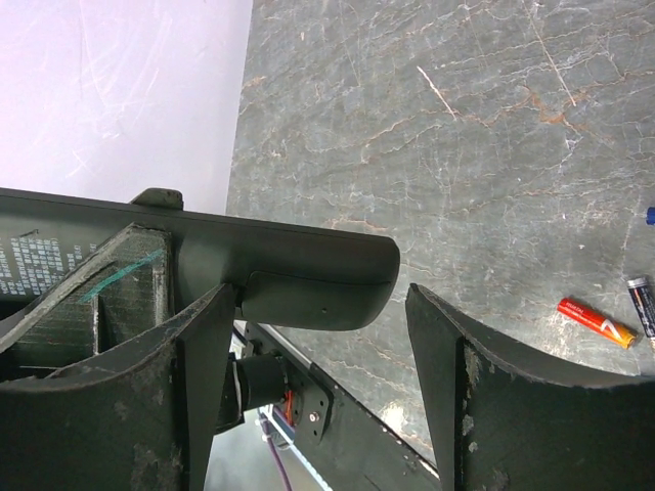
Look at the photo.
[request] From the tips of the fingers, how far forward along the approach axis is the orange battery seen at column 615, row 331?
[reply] 1.0in
